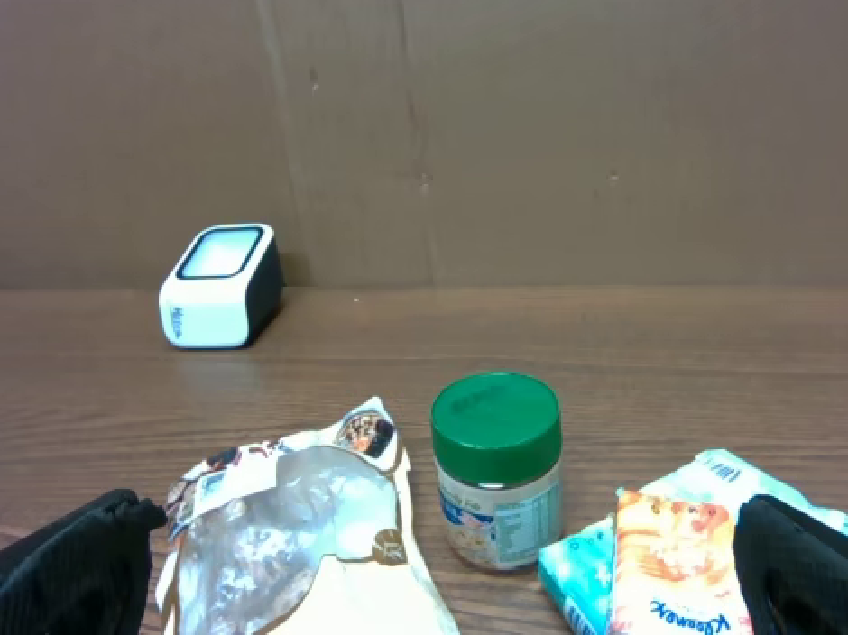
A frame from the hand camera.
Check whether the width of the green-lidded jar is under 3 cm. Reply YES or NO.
NO
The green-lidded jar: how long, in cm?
10.2 cm
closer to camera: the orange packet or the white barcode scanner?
The orange packet
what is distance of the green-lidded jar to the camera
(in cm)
27.6 cm
